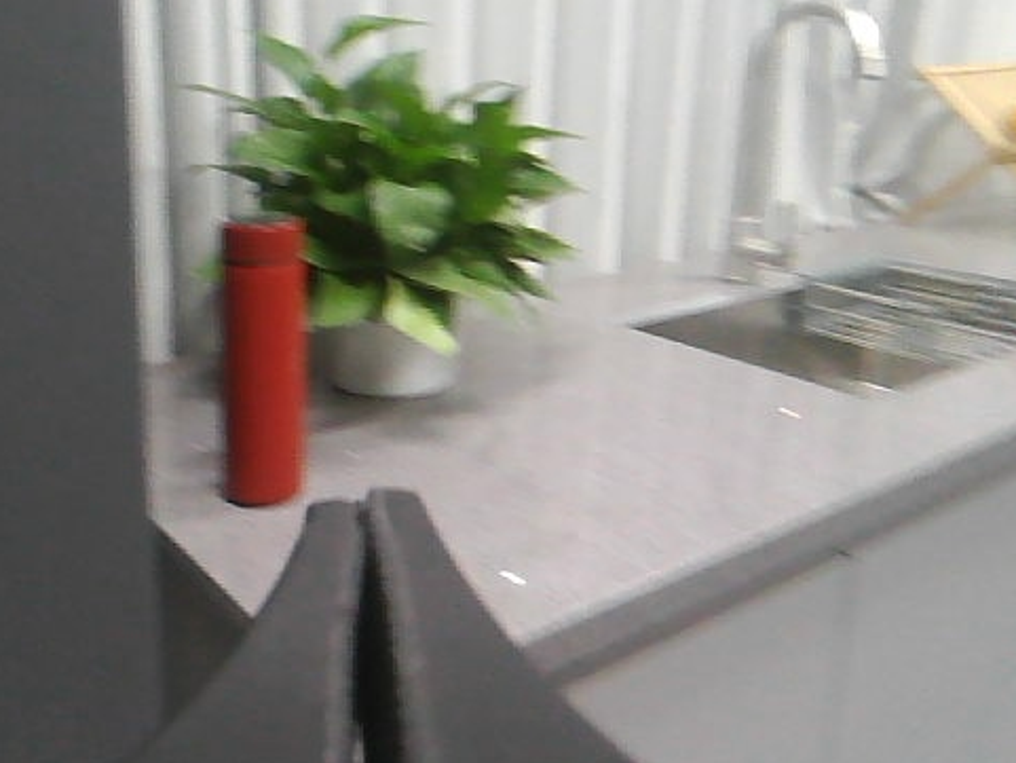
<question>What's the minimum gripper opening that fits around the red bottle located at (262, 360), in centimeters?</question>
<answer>6.7 cm</answer>
